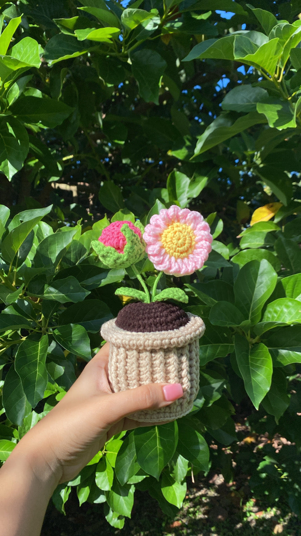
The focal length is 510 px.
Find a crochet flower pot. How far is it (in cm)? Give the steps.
Position in the image: (154, 319)
Opposite edges: (154, 422), (162, 209)
Size in pixels = sqrt((162 - 154)^2 + (422 - 209)^2) = 213 px
Actual size: about 16.6 cm
Depth = focal length * actual size / size in pixels = 510 * 16.6 / 213 = 39.7 cm
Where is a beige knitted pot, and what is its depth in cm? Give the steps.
Position in the image: (156, 363)
Opposite edges: (101, 336), (198, 382)
Size in pixels = sqrt((198 - 101)^2 + (382 - 336)^2) = 107 px
Actual size: about 8.3 cm
Depth = focal length * actual size / size in pixels = 510 * 8.3 / 107 = 39.6 cm
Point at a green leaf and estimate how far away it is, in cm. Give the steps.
Position in the image: (254, 368)
Opposite edges: (244, 337), (257, 408)
Size in pixels = sqrt((257 - 244)^2 + (408 - 337)^2) = 72 px
Actual size: about 6.3 cm
Depth = focal length * actual size / size in pixels = 510 * 6.3 / 72 = 44.6 cm
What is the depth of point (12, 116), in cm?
52.4
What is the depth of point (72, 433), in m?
0.421
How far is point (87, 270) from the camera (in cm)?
49.0
